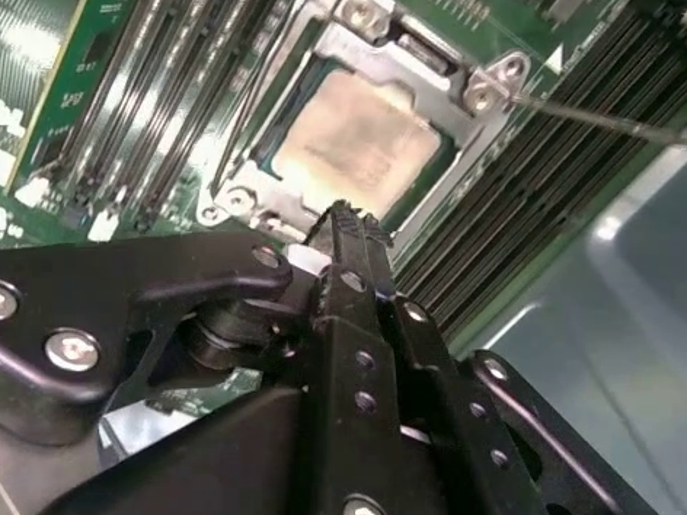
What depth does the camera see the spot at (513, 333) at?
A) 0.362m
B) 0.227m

B

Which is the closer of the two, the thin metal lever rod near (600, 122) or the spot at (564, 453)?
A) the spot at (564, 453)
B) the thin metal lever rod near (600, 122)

A

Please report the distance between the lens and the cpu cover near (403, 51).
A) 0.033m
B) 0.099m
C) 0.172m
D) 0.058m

C

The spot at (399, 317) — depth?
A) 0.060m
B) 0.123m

B

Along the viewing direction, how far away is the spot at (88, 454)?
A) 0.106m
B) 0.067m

B

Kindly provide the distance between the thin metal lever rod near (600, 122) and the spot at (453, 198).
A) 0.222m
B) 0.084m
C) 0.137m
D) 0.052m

D

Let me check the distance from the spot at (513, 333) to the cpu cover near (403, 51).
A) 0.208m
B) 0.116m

B

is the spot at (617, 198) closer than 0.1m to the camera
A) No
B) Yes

A

